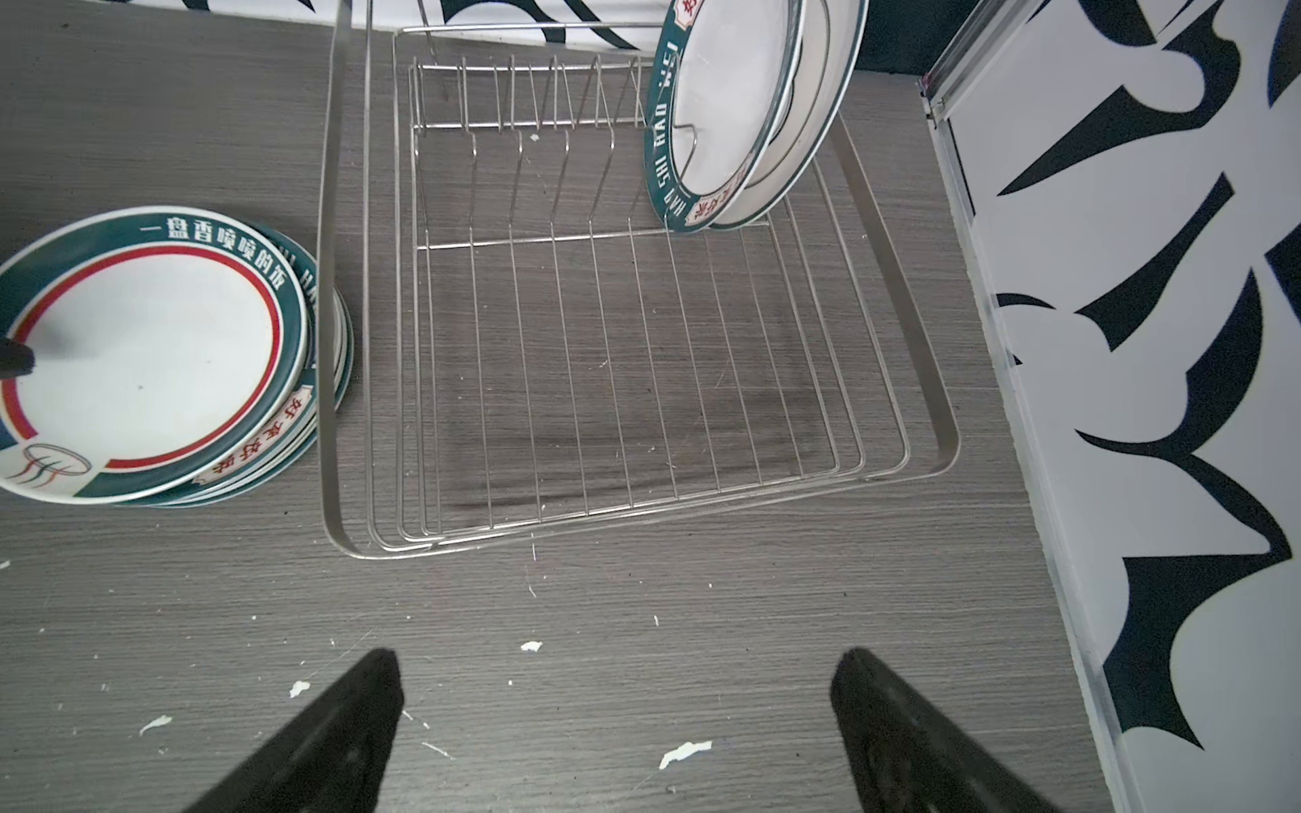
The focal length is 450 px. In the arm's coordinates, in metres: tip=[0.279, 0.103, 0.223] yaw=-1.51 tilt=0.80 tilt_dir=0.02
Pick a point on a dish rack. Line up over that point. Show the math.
Dish rack: pixel (607, 370)
Spot straight below the gripper: (603, 609)
Error right in the picture ~ 0.002 m
Error up in the picture ~ 0.158 m
Picture right, in the arm's axes = (cos(yaw), sin(yaw)) = (cos(-1.51), sin(-1.51)) = (0.061, -0.998)
Picture up, in the arm's axes = (-sin(yaw), cos(yaw)) = (0.998, 0.061)
Move = error right * picture right + error up * picture up = 0.002 * (0.061, -0.998) + 0.158 * (0.998, 0.061) = (0.158, 0.008) m
Target = tip + move = (0.279, 0.103) + (0.158, 0.008) = (0.437, 0.111) m
Length of the move = sqrt(0.158**2 + 0.008**2) = 0.158 m
Lined up before the move (within 0.02 m)? 0.158 >= 0.02, so no
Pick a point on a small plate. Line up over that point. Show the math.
Small plate: pixel (815, 69)
Spot straight below the gripper: (603, 609)
Error right in the picture ~ 0.126 m
Error up in the picture ~ 0.291 m
Picture right, in the arm's axes = (cos(yaw), sin(yaw)) = (cos(-1.51), sin(-1.51)) = (0.061, -0.998)
Picture up, in the arm's axes = (-sin(yaw), cos(yaw)) = (0.998, 0.061)
Move = error right * picture right + error up * picture up = 0.126 * (0.061, -0.998) + 0.291 * (0.998, 0.061) = (0.298, -0.108) m
Target = tip + move = (0.279, 0.103) + (0.298, -0.108) = (0.577, -0.005) m
Length of the move = sqrt(0.298**2 + (-0.108)**2) = 0.317 m
Lined up before the move (within 0.02 m)? 0.317 >= 0.02, so no
